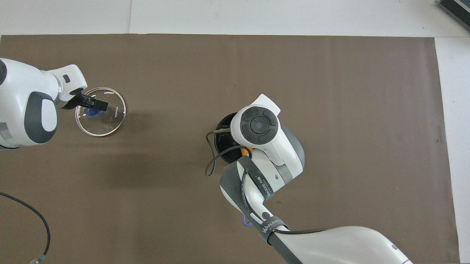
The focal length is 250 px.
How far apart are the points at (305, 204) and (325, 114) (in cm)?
32.2
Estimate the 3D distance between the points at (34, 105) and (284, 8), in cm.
85.2
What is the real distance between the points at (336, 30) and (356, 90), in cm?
23.9
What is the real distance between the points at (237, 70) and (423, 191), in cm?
76.7
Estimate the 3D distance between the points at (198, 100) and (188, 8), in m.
0.362
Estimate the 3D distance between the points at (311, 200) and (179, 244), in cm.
46.4
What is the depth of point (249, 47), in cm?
92.8
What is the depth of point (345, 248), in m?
0.361
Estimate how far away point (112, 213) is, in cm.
82.4
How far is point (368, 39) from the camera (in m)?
0.933
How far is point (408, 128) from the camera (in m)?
0.887
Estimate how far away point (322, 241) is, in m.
0.383
